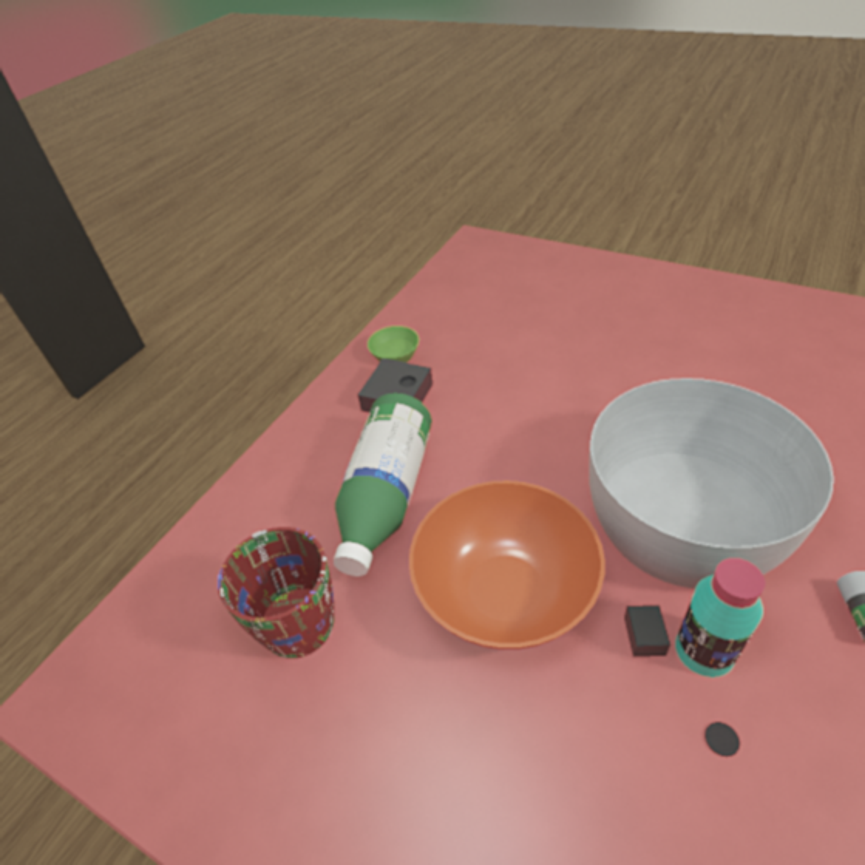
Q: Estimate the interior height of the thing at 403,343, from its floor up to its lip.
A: 1.5cm.
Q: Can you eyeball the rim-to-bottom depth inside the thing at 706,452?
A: 8.4cm.
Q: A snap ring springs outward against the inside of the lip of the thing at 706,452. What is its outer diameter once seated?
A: 18.2cm.
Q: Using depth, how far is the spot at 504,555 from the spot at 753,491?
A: 24.2cm.
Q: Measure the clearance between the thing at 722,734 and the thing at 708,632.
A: 3.2cm.
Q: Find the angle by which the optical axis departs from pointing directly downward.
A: 44°.
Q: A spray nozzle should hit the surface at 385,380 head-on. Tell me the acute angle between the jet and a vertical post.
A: 0°.
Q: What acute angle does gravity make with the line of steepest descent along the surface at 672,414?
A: 9°.
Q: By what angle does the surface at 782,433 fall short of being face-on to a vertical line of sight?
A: 87°.
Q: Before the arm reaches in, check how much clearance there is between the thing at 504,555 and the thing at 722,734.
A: 11.2cm.
